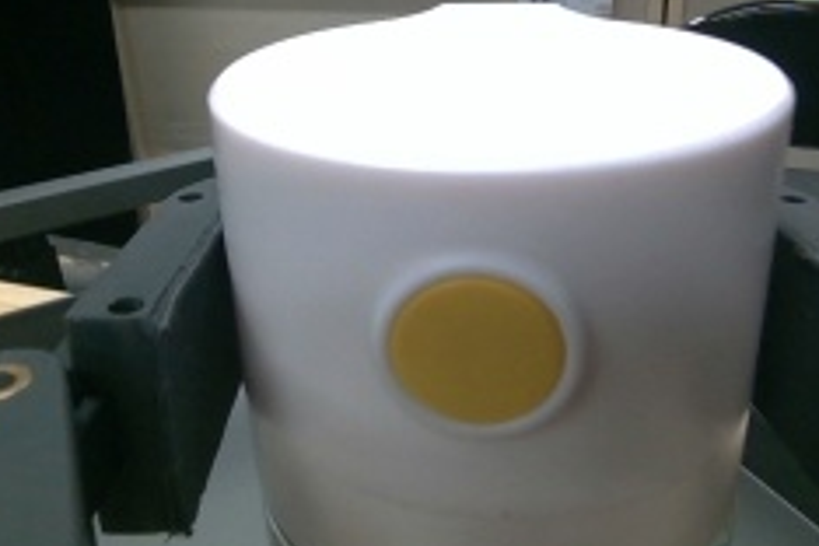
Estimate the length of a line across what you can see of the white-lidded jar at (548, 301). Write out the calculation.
Actual size ≈ 5.2 cm
Endpoints: (239, 301), (764, 301)
Size in the image = 764 − 239 = 525 px
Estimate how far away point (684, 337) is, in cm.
6.8
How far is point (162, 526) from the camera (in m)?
0.075
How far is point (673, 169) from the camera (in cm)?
6.1
